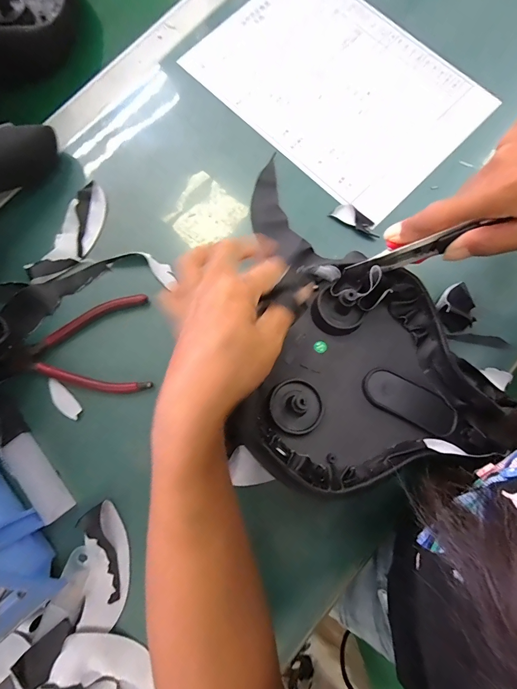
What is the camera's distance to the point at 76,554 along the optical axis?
0.942 feet

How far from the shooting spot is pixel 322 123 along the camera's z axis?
366 millimetres

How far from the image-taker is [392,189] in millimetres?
351

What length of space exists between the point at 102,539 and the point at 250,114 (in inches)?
17.48

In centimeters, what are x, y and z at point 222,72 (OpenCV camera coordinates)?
(-4.0, -30.5, 37.6)

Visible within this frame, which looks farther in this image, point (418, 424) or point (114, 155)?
point (114, 155)

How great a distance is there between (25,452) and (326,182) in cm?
39.1

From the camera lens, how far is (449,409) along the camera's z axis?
0.852 feet

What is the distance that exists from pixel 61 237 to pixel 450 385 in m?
0.386

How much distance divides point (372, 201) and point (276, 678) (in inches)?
15.21

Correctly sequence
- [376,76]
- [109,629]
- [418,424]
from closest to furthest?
[418,424] → [109,629] → [376,76]

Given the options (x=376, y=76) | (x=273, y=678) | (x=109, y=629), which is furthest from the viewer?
(x=376, y=76)

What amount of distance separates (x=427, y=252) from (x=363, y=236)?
0.097 m

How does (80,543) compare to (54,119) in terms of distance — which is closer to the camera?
(80,543)

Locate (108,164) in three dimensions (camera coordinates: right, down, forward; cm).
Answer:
(-16.7, -20.1, 37.4)

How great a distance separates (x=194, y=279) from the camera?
236mm

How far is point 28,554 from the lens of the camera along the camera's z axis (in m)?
0.266

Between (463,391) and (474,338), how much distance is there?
0.086 meters

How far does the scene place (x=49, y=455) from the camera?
308 millimetres

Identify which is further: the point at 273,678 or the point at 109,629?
the point at 109,629

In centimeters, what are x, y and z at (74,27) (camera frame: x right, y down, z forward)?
(-25.1, -43.3, 45.7)

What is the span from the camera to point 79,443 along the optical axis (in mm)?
310

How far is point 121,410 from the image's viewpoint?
0.311 meters
